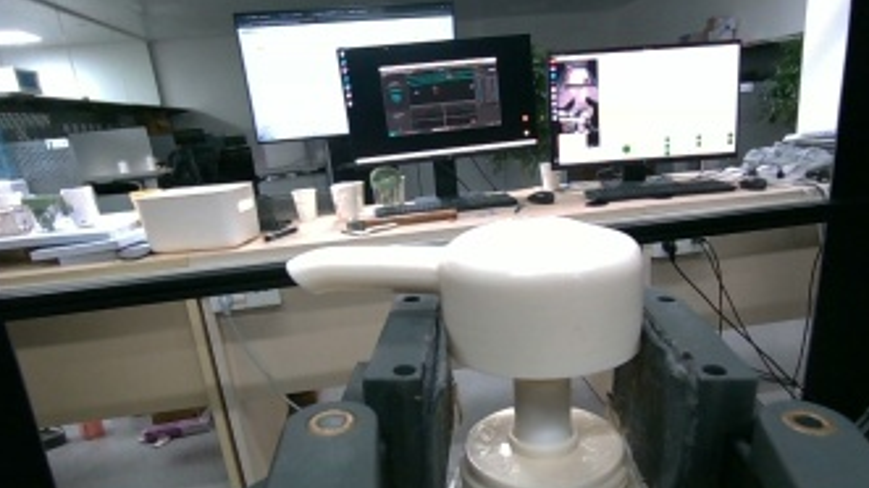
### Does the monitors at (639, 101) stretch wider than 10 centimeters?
yep

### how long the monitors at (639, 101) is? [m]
approx. 0.569 meters

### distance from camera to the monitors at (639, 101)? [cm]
approx. 171.0 centimeters

